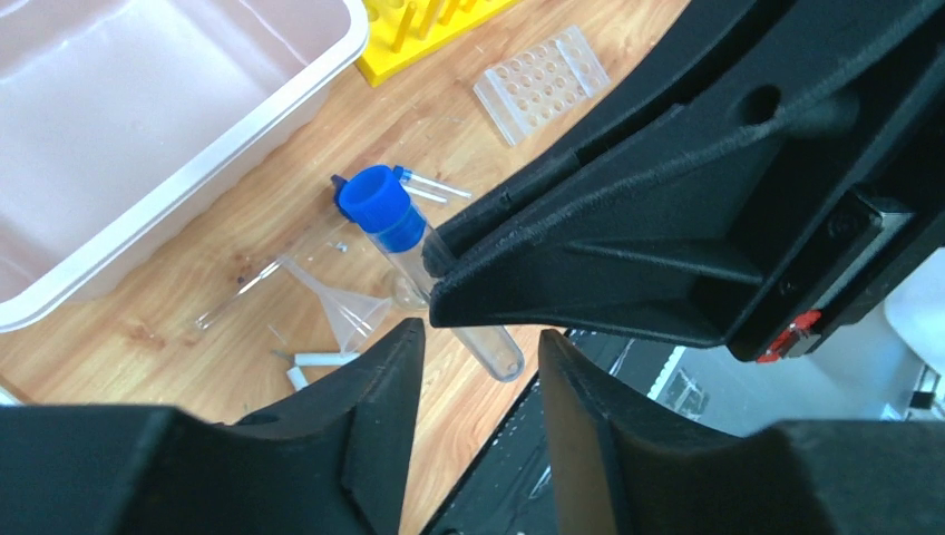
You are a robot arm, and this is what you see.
Operator: L/R offset to the funnel at (356, 311) from the tips? Tell me briefly.
Robot: Close to 0.109 metres to the left.
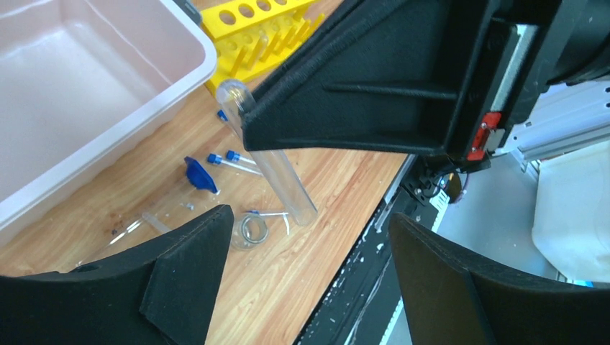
Operator: L/R offset to the blue clip at (200, 179) from the tips? Tell me briefly.
Robot: Close to 0.136 metres to the left.
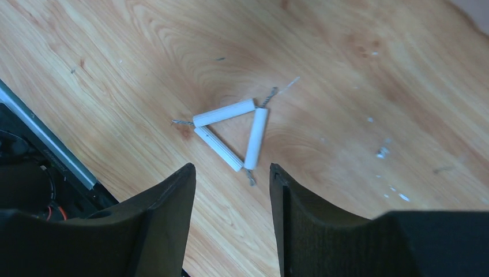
Operator: L/R offset to the grey strip at (34, 123) from the tips? Tell me briefly.
Robot: Close to 0.229 metres to the left.
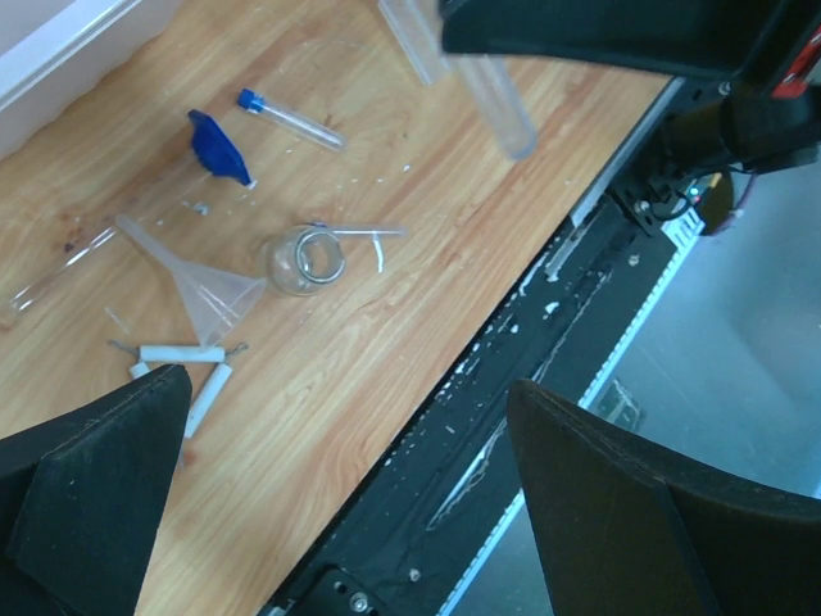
Operator: L/R offset to the funnel at (218, 294) from the tips? Tell me briefly.
Robot: Close to 0.087 metres to the left.
